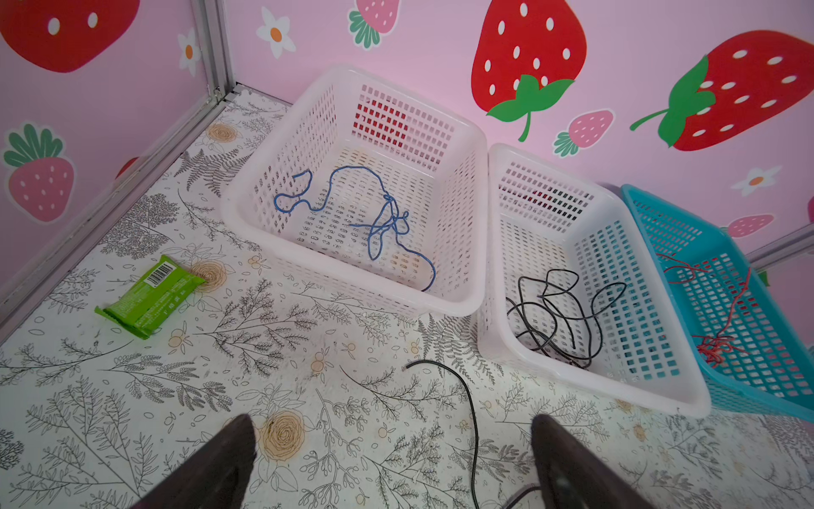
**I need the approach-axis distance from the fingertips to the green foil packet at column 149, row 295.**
about 180 millimetres

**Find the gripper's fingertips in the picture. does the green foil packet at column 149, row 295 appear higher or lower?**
higher

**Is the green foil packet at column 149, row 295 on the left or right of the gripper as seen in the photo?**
left

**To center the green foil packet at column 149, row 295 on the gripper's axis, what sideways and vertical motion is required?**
left by 238 millimetres / down by 60 millimetres

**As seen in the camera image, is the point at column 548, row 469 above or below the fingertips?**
below

